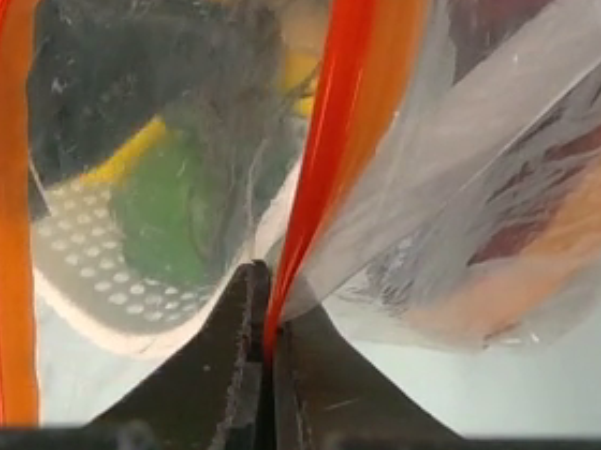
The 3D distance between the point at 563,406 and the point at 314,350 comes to 29 cm.
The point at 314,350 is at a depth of 10 cm.
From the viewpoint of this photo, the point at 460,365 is 39 cm away.
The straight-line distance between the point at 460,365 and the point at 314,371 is 31 cm.
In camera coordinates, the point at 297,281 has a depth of 12 cm.
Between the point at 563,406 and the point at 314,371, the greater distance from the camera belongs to the point at 563,406.
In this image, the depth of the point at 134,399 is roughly 9 cm.
